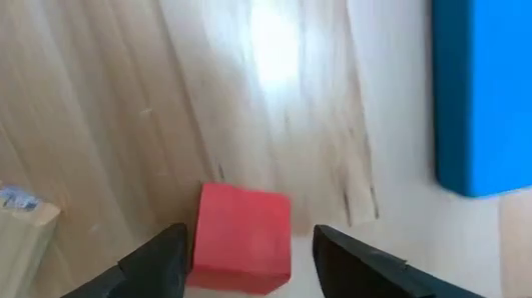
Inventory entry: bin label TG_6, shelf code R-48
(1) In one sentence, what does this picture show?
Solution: It shows a close view of a gripper's dark fingers on either side of a red block on a pale wood-grained surface, with a blue object off to the right.
(2) Sideways, where's the small red cube block @ (241, 238) compared to the fingertips? Reply in plain English.
Solution: Probably 0.4 centimeters left.
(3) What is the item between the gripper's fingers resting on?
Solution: The red block is resting on the light wooden surface.
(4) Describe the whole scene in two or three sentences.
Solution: A small red block sits on a light wooden surface, between the two dark fingers of a gripper at the bottom of the view. A bright blue object with straight edges is at the upper right, and part of a pale wooden piece shows at the left edge. The image is a little blurry, and light reflects off the surface near the top.
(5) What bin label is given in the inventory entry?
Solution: TG_6
(6) What's the depth of the small red cube block @ (241, 238) in this frame? Reply in plain English.
Solution: Roughly 9.9 centimeters from the viewpoint.
